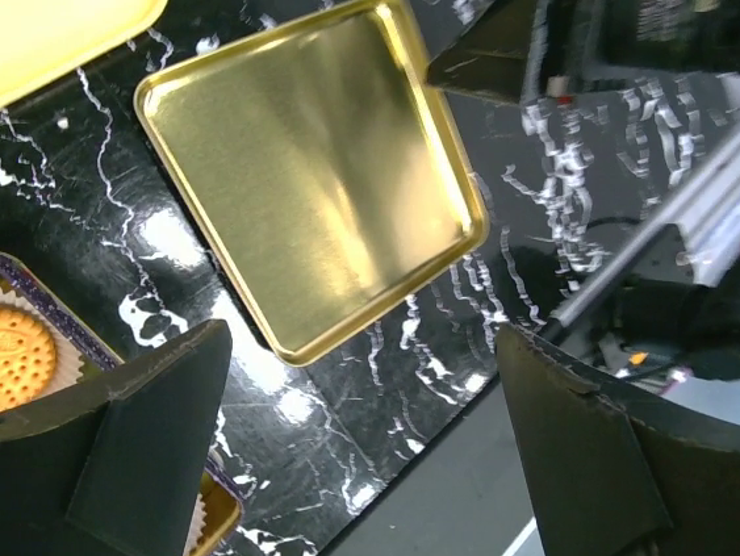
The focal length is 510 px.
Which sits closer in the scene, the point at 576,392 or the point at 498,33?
the point at 576,392

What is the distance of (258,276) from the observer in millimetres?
297

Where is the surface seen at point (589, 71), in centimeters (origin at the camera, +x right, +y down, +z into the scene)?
(10.6, -10.0, 24.4)

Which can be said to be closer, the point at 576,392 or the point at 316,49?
the point at 576,392

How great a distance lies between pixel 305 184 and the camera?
1.012 ft

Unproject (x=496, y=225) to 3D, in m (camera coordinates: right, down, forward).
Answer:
(0.095, -0.040, 0.385)

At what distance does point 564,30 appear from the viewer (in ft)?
0.828

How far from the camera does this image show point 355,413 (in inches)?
13.30

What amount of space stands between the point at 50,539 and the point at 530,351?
0.102 metres

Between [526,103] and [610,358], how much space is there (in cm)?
26.8

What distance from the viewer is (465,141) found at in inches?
14.42

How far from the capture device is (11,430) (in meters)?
0.070

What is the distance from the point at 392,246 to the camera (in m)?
0.340

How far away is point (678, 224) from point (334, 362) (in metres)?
0.378

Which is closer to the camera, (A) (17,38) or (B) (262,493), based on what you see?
(A) (17,38)

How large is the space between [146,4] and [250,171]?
0.097 m

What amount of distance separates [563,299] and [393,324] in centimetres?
16.6

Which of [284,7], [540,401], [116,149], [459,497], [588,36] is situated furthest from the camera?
[459,497]

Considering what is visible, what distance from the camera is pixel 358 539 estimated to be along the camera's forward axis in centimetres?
34.4

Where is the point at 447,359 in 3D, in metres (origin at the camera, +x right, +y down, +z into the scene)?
(0.056, 0.059, 0.371)

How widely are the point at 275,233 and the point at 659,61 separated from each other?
0.703 feet

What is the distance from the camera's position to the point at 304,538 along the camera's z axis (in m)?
0.326

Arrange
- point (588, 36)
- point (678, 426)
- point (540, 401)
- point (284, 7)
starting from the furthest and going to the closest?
point (284, 7), point (588, 36), point (540, 401), point (678, 426)
